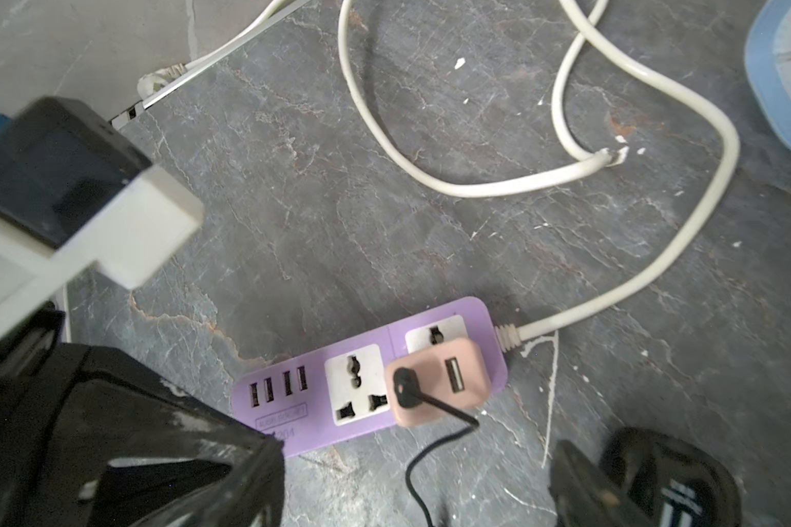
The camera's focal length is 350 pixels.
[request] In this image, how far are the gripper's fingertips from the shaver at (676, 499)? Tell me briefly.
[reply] About 13.0 centimeters straight-line.
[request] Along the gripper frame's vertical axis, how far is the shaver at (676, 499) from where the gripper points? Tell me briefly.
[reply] Move the gripper 6.5 centimeters down.
